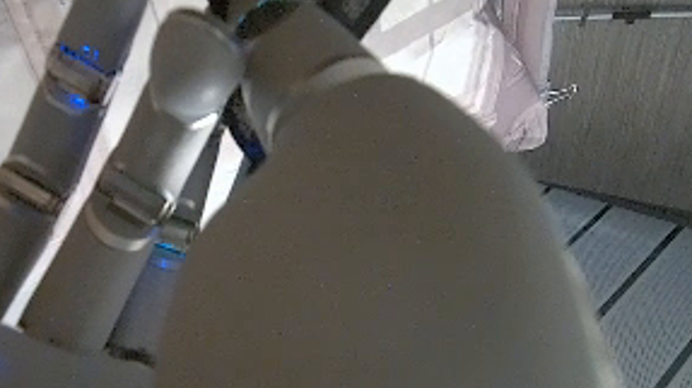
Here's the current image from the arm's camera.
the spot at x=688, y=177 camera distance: 201 centimeters
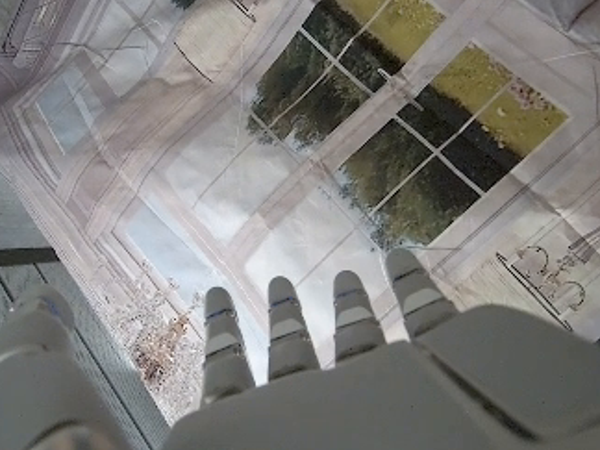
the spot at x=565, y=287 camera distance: 52 centimeters
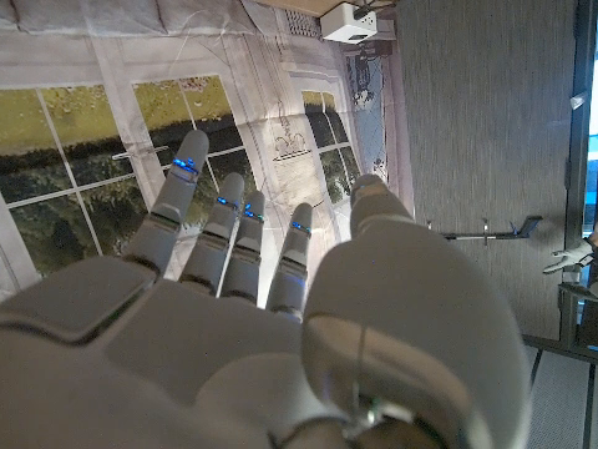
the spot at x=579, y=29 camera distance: 138 centimeters
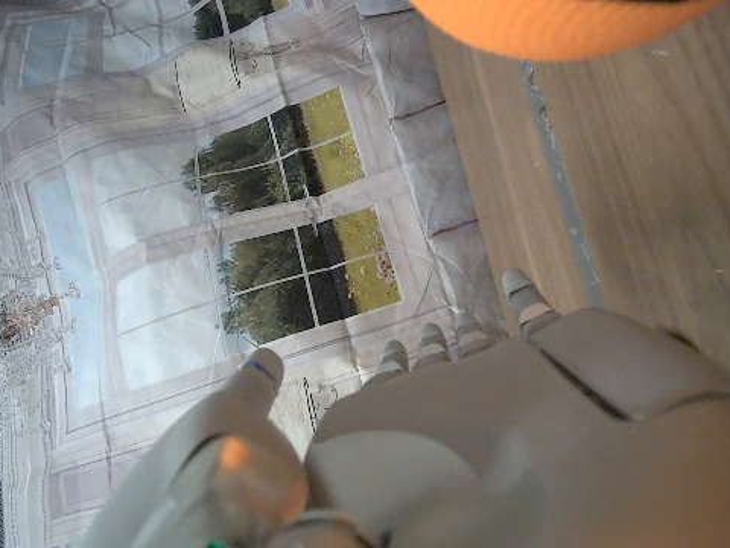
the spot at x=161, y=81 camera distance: 63 centimeters
